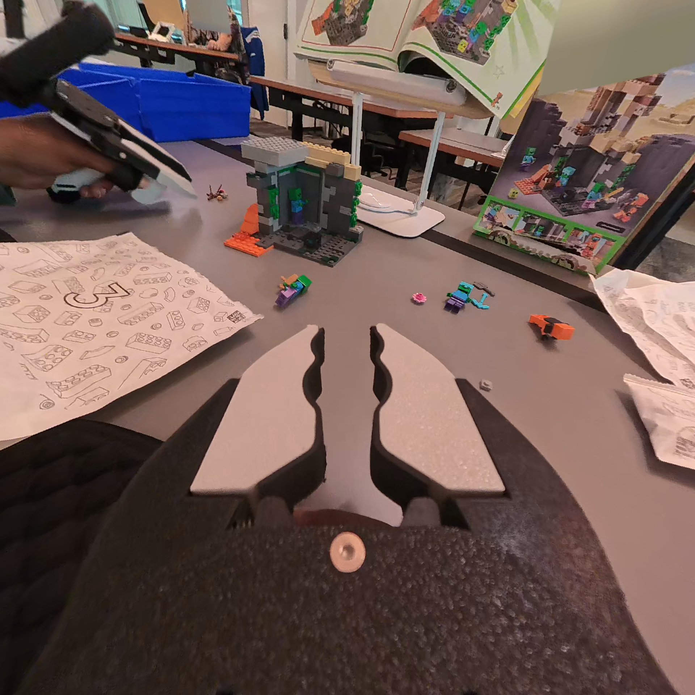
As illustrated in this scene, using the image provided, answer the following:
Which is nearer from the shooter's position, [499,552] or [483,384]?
[499,552]

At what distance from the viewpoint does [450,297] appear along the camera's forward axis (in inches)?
12.98

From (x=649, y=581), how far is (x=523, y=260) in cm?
39.7

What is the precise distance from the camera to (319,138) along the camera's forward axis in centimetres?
465.2

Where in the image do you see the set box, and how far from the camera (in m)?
[594,180], 0.379 m

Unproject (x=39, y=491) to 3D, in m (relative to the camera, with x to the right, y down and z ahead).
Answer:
(-0.135, 0.063, 0.127)

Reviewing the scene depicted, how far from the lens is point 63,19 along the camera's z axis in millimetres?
257

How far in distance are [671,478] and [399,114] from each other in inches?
75.10

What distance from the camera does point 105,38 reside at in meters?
0.274

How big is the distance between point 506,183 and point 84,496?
1.833ft

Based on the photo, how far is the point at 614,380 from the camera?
0.266 m

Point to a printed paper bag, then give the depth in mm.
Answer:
(94,319), 216 mm

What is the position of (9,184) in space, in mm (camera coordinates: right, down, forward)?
(-358, -173, 309)

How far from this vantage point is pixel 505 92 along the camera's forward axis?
318 mm

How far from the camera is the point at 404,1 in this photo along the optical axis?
0.360 meters

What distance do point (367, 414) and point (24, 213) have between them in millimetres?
454

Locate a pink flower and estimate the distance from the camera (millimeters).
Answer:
(418, 298), 310 millimeters

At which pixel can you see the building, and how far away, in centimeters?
[300,199], 38.4 centimeters

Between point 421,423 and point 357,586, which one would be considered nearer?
point 357,586

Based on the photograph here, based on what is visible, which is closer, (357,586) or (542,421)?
(357,586)

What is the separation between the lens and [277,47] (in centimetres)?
427.9
